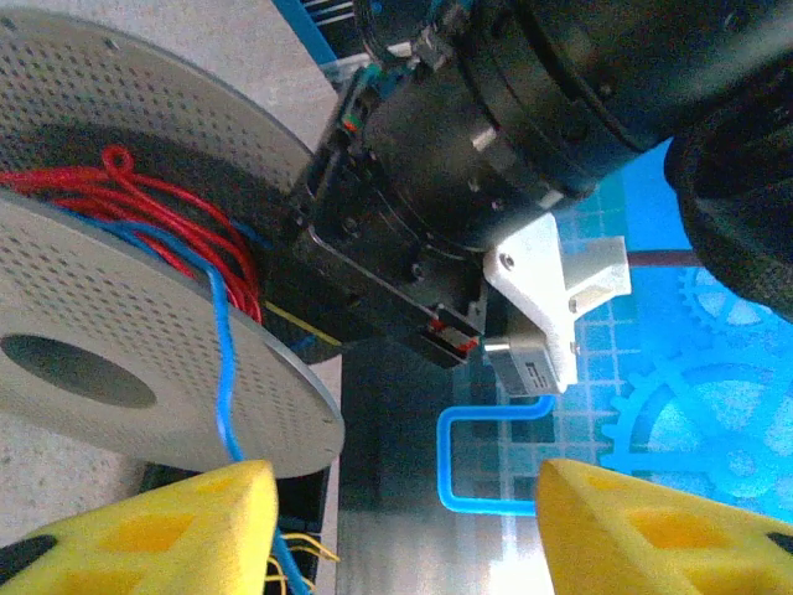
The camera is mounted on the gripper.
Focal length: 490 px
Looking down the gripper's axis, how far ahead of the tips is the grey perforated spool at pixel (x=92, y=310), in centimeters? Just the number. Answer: 4.4
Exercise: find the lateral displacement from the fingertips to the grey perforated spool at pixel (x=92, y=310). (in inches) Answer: 3.2 left
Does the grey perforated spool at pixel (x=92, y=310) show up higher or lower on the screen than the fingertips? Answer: higher
